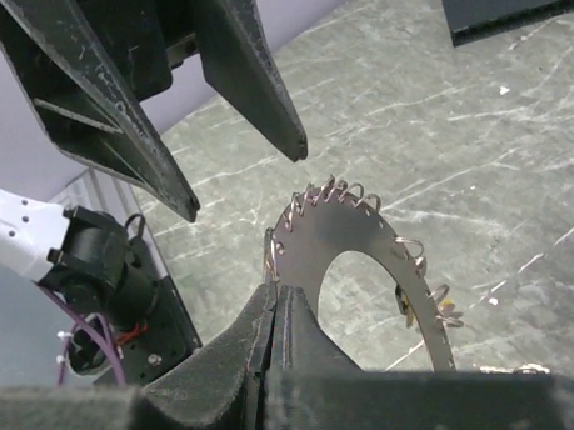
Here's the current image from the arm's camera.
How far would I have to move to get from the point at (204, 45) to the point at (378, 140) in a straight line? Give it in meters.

0.429 m.

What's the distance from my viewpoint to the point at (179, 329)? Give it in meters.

0.584 m.

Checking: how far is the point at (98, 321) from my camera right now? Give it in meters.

0.609 m.

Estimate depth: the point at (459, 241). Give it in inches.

20.5 in.

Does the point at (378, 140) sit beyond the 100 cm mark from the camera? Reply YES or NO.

NO.

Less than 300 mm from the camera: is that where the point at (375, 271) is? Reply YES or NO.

NO.

